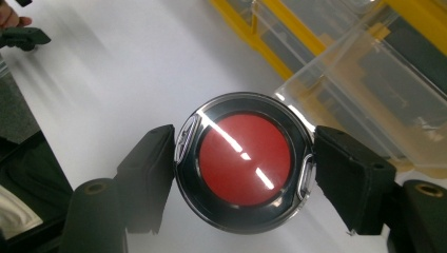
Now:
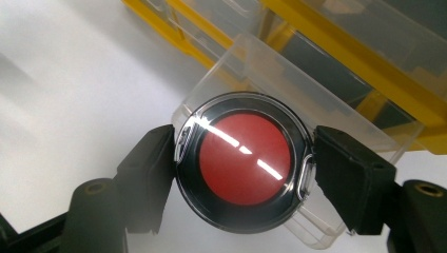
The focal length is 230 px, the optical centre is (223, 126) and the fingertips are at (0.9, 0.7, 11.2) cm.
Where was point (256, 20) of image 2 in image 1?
[364, 16]
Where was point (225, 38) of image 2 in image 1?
[310, 35]
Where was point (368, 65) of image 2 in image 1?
out of view
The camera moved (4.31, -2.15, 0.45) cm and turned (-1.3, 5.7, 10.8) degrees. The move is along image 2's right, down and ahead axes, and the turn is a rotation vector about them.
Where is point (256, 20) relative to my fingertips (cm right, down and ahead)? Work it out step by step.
In image 1: (364, 16)
Lens distortion: small
With the camera's turn undone = (364, 16) rotated by (1.3, -5.7, -10.8) degrees = (314, -6)
Shift in x = 314 − 256 = 58 px
Pixels from centre = 314 − 223 = 91 px
Depth = (focal length × move right − pixels from centre × move ahead) ÷ shift = (230 × 4.31 − 91 × 0.45) ÷ 58 = (991.3 − 40.95) ÷ 58 = 950.35 ÷ 58 = 16.4 cm
Right of the camera = (x − centre x) × depth ÷ focal length = (256 − 223) × 16.4 ÷ 230 = 2.4 cm
Down from the camera = (y − centre y) × depth ÷ focal length = (20 − 126) × 16.4 ÷ 230 = -7.6 cm
From the fingertips = (right, down, depth) − fingertips = (2.4, -7.6, 16.4) − (0.9, 0.7, 11.2) = (1.5, -8.3, 5.2) cm
Is that point where the fingertips would close? no
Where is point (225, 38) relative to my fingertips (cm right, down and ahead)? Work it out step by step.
In image 1: (310, 35)
Lens distortion: small
With the camera's turn undone = (310, 35) rotated by (1.3, -5.7, -10.8) degrees = (267, 19)
Shift in x = 267 − 225 = 42 px
Pixels from centre = 267 − 223 = 44 px
Depth = (focal length × move right − pixels from centre × move ahead) ÷ shift = (230 × 4.31 − 44 × 0.45) ÷ 42 = (991.3 − 19.8) ÷ 42 = 971.5 ÷ 42 = 23.1 cm
Right of the camera = (x − centre x) × depth ÷ focal length = (225 − 223) × 23.1 ÷ 230 = 0.2 cm
Down from the camera = (y − centre y) × depth ÷ focal length = (38 − 126) × 23.1 ÷ 230 = -8.8 cm
From the fingertips = (right, down, depth) − fingertips = (0.2, -8.8, 23.1) − (0.9, 0.7, 11.2) = (-0.7, -9.5, 11.9) cm
Is that point where the fingertips would close? no
